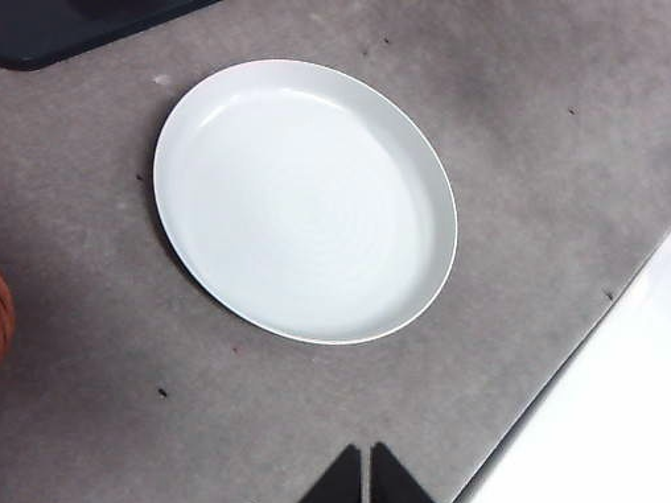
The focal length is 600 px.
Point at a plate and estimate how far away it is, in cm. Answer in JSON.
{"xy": [305, 197], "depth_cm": 37.0}
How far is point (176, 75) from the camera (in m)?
0.367
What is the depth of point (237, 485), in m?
0.305
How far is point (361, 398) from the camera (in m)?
0.346
